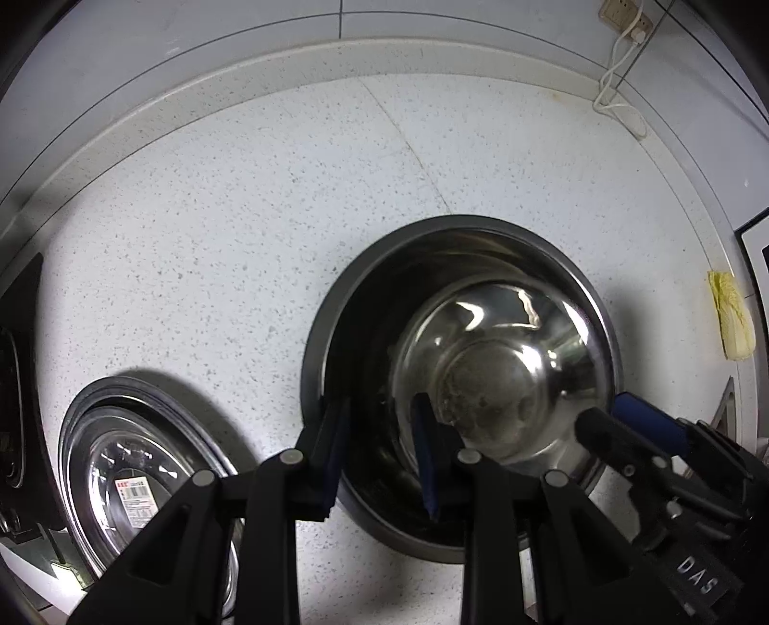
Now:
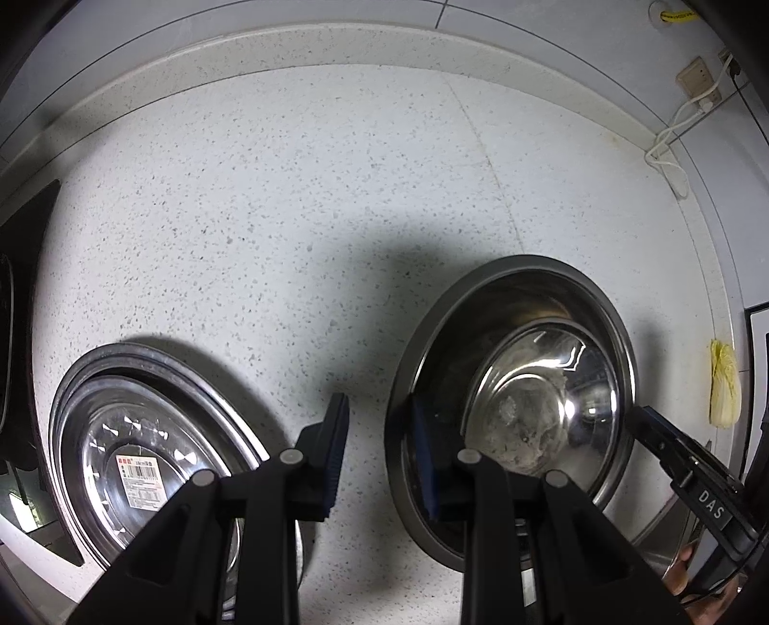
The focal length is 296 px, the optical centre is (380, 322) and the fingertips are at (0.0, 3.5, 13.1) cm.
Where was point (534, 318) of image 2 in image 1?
[464, 279]
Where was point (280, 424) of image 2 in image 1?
[239, 429]
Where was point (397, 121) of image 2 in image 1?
[315, 134]
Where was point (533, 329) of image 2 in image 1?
[465, 291]
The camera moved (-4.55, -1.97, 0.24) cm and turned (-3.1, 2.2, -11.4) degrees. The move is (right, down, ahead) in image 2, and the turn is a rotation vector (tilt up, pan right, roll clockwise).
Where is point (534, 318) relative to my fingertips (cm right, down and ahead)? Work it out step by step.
In image 1: (464, 279)
Lens distortion: too large to triangulate
Depth by eye: about 15.1 cm
Right of the camera: about 8.7 cm
Down from the camera: about -0.3 cm
Offset = (right, down, depth) - fingertips = (8.7, -0.3, 15.1) - (0.0, 3.5, 13.1) = (8.7, -3.8, 2.0) cm
Between the fingers? no
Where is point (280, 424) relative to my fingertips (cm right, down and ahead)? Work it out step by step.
In image 1: (239, 429)
Lens distortion: too large to triangulate
Depth by eye: about 15.5 cm
Right of the camera: about -5.7 cm
Down from the camera: about 5.8 cm
Offset = (right, down, depth) - fingertips = (-5.7, 5.8, 15.5) - (0.0, 3.5, 13.1) = (-5.7, 2.3, 2.4) cm
Between the fingers? no
